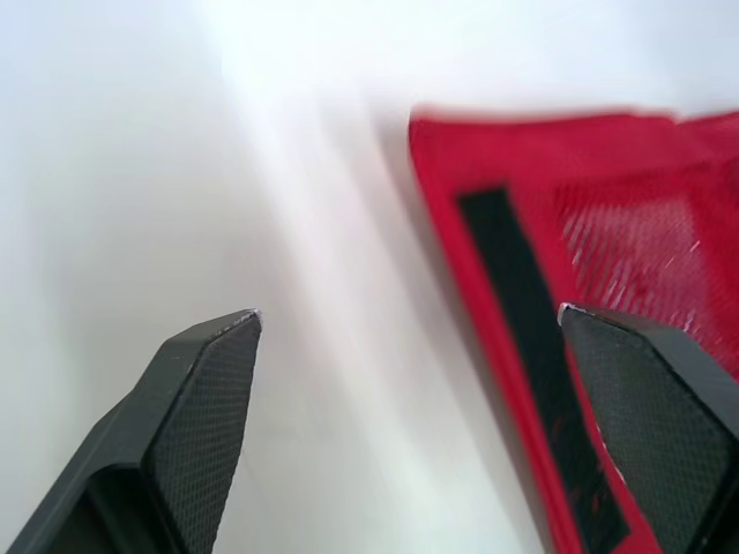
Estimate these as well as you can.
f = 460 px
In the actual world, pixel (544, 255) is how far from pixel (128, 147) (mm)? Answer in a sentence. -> As the crow flies, pixel (544, 255) to pixel (128, 147) is 128 mm.
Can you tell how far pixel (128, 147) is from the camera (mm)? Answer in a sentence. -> Pixel (128, 147) sits 115 mm from the camera.
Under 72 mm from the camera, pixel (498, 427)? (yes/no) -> No
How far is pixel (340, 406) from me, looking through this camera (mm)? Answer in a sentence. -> The camera sees pixel (340, 406) at a depth of 117 mm.
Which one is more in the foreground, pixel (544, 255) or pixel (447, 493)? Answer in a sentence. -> Weighing pixel (544, 255) against pixel (447, 493) for camera distance, the nearer is pixel (447, 493).
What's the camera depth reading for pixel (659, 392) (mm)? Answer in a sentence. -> The camera sees pixel (659, 392) at a depth of 68 mm.
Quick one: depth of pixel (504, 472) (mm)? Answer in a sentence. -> The depth at pixel (504, 472) is 132 mm.
